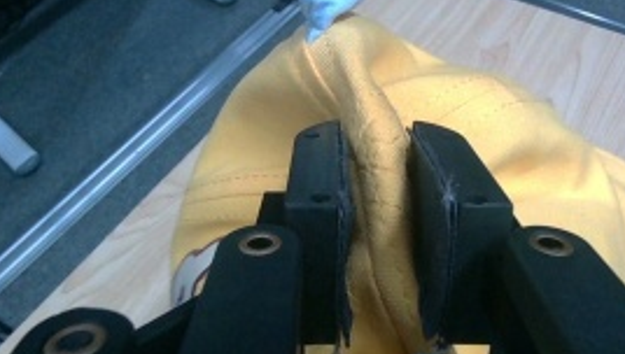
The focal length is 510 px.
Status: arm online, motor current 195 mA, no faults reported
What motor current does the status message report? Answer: The status message reports a motor current of 195 mA.
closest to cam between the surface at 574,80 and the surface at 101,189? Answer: the surface at 574,80
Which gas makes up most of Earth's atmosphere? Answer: Nitrogen
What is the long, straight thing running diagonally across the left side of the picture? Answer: It is a silvery metal strip or rail along the edge of the wood-look surface.
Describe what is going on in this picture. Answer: A black two-fingered gripper is positioned around a raised fold of yellow stitched cloth, which has a bit of light blue at its top. The cloth rests on a pale wood-look surface. A metal edge strip and a dark grey floor area can be seen to the left.
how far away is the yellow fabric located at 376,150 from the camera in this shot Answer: 0.10 m
